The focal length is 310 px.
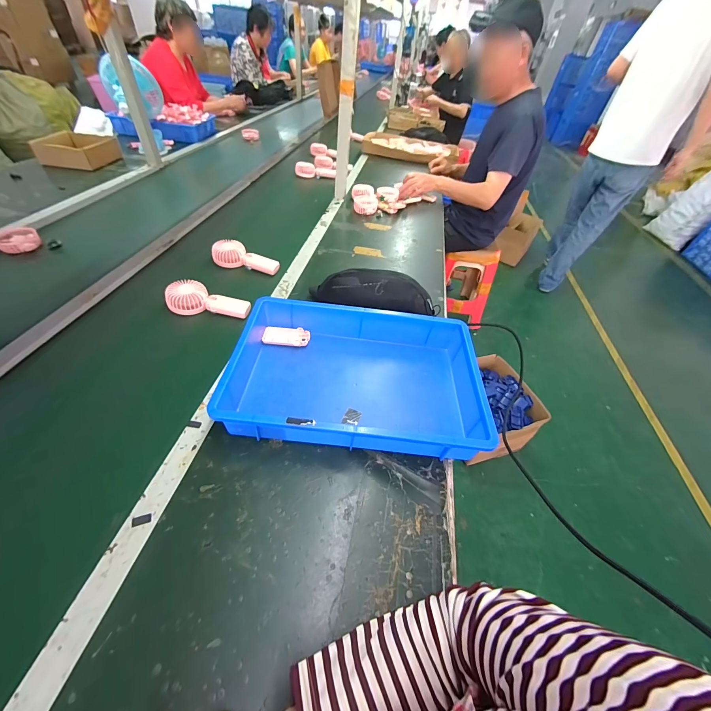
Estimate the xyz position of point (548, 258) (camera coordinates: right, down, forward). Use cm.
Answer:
(144.3, -72.7, 230.5)

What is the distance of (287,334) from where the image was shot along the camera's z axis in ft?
2.140

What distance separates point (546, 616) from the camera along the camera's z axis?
25.2cm

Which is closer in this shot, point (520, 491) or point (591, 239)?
point (520, 491)

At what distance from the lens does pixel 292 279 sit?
0.812 meters

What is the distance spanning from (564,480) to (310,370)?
1.220 metres

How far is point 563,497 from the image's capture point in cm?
121.3

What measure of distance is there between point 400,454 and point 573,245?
7.202 ft

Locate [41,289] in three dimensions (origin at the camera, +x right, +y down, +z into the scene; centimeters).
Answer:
(-80.7, -17.0, 79.4)

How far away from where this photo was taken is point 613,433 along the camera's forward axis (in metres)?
1.416

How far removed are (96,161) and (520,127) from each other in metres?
1.582

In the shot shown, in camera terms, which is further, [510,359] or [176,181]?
[510,359]

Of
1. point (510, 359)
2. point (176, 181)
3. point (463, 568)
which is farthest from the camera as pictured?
point (510, 359)

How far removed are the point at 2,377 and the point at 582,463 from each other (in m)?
1.786

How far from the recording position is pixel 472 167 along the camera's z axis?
1.348 meters

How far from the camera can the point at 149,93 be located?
50.07 inches

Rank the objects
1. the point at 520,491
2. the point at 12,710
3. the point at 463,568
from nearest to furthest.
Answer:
the point at 12,710
the point at 463,568
the point at 520,491

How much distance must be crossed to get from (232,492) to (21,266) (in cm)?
85.8

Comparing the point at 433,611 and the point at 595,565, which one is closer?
the point at 433,611

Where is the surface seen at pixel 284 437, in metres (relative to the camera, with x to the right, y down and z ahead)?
(-0.115, 0.132, 0.500)

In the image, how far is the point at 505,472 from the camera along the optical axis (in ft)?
4.030

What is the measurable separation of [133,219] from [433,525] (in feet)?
4.632

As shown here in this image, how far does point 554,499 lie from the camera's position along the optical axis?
1213 mm
